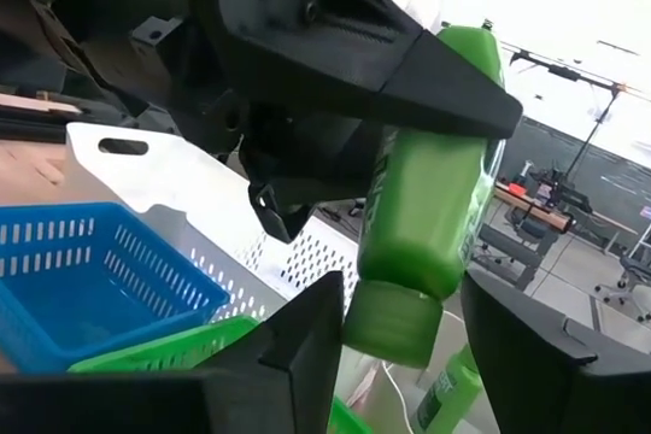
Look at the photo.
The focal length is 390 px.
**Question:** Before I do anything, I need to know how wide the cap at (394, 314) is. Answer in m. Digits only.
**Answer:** 0.022

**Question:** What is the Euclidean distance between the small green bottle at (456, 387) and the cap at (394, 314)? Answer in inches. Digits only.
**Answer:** 8.7

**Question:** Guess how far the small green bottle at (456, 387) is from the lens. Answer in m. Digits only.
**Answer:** 0.282

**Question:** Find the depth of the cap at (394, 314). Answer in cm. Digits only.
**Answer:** 9.4

